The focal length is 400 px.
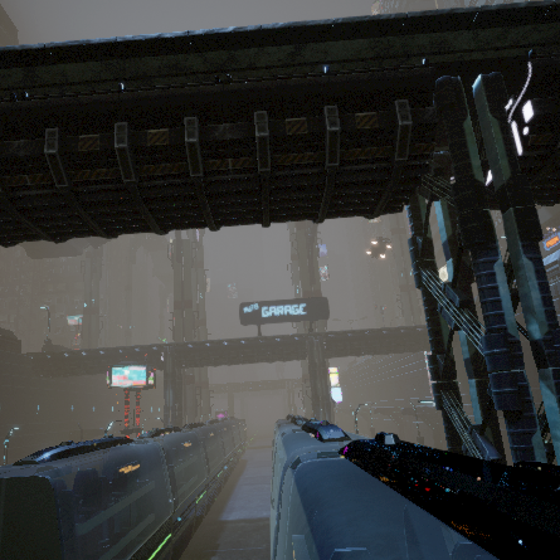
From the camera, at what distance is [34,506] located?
731cm

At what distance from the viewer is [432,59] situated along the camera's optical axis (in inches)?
333

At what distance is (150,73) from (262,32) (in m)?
2.29

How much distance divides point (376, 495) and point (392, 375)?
5397 centimetres

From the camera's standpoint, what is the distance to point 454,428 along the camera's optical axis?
9100 millimetres

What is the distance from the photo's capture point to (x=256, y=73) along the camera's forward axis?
8276mm

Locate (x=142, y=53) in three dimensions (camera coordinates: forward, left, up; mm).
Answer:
(7528, 2510, 4072)

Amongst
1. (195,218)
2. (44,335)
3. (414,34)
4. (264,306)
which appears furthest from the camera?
(44,335)

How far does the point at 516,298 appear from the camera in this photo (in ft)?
27.5

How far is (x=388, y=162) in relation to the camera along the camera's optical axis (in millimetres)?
8385

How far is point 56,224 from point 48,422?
37.0 meters

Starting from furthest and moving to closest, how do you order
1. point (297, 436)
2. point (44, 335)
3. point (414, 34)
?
point (44, 335)
point (297, 436)
point (414, 34)

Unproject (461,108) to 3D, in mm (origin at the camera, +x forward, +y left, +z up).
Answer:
(8607, -3600, 3386)

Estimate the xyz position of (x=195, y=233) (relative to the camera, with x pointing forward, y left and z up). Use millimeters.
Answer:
(58100, 12286, 6513)

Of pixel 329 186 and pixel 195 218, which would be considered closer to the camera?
pixel 329 186

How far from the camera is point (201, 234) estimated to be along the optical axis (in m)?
62.3

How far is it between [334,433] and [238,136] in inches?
245

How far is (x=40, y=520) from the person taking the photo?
285 inches

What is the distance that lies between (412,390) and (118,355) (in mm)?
35112

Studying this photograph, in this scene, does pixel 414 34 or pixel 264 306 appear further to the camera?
pixel 264 306

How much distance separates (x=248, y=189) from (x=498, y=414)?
79.6ft

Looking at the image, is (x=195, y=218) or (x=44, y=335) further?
(x=44, y=335)

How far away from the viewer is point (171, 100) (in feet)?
25.8
